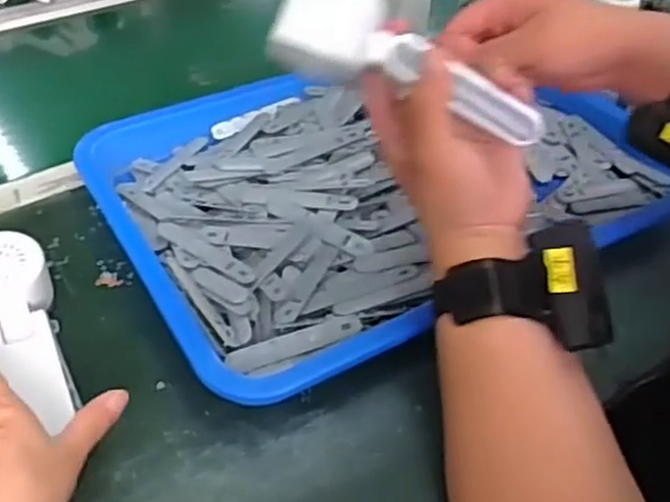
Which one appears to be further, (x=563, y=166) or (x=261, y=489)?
(x=563, y=166)

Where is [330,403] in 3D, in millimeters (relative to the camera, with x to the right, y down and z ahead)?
(-3, 100, 496)

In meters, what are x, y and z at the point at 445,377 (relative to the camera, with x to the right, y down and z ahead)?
(0.064, 0.074, 0.446)

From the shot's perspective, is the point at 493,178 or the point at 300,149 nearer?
the point at 493,178

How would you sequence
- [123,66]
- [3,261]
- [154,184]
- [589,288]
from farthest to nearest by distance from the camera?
1. [123,66]
2. [154,184]
3. [3,261]
4. [589,288]

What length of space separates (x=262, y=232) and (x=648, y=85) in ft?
0.965

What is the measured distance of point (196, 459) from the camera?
46.3 cm

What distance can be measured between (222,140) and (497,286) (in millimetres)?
333

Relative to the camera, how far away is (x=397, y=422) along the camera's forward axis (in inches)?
19.08

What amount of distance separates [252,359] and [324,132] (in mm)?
250

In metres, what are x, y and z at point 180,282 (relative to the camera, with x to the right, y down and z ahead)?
(-0.112, 0.023, 0.540)

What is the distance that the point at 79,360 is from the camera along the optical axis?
509 millimetres

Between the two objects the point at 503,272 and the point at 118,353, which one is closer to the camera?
the point at 503,272

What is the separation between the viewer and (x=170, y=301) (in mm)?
509

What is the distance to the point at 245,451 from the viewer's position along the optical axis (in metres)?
0.470

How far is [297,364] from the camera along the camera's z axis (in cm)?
48.3

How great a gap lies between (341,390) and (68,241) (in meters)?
0.256

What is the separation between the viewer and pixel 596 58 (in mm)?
531

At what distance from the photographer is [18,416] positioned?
39.7 centimetres

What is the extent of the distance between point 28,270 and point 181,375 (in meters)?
0.127

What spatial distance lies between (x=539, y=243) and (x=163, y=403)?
0.844 ft

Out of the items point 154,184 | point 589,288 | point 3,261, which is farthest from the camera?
point 154,184

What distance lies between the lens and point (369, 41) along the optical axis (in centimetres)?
44.3
